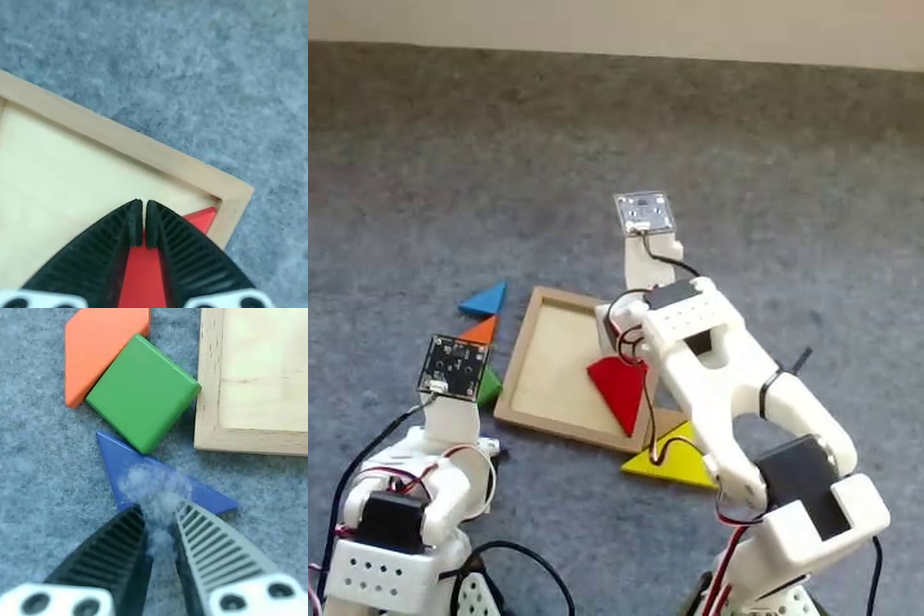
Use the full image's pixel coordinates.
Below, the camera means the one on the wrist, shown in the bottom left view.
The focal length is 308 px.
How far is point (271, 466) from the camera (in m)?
0.130
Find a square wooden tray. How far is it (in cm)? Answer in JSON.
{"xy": [209, 390], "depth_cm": 12.8}
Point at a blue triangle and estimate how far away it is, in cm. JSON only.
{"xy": [162, 482], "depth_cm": 12.0}
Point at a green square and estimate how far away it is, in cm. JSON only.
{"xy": [142, 390], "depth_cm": 11.9}
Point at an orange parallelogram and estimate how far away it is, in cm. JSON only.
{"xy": [104, 339], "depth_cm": 12.6}
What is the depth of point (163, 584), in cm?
12.4
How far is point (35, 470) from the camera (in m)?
0.132
